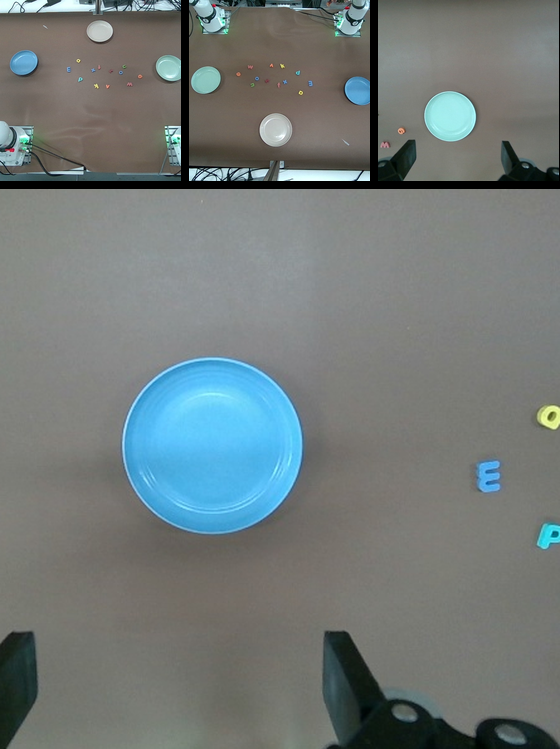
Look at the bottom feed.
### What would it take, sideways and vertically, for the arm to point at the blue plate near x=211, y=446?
0.9cm right and 4.0cm up

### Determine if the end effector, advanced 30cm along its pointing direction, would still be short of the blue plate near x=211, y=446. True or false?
true

